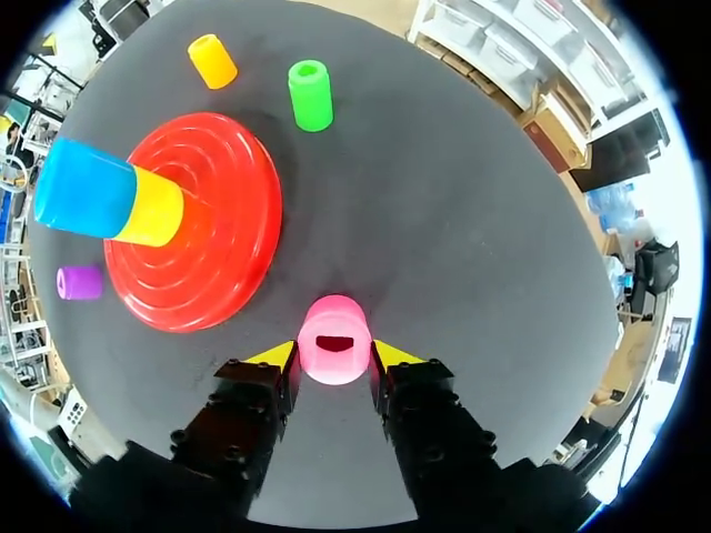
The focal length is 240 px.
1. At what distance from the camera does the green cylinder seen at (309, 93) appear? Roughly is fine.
11 cm.
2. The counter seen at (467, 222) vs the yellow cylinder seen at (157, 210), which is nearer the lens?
The yellow cylinder.
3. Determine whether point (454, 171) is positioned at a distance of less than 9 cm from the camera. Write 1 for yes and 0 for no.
0
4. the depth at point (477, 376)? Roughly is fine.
15 cm.
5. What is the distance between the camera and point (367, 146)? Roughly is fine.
15 cm.
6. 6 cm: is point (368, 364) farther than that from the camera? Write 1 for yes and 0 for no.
1
